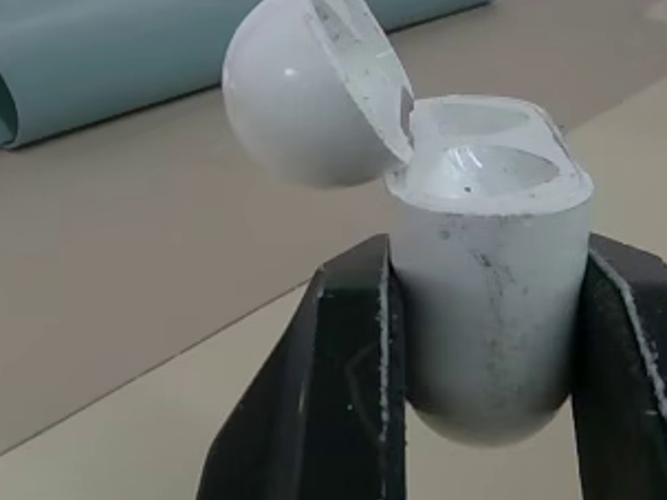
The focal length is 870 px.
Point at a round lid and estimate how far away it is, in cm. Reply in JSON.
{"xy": [315, 87], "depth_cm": 7.8}
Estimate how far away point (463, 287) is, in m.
0.080
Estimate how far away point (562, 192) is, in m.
0.082
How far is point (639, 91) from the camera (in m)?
0.460
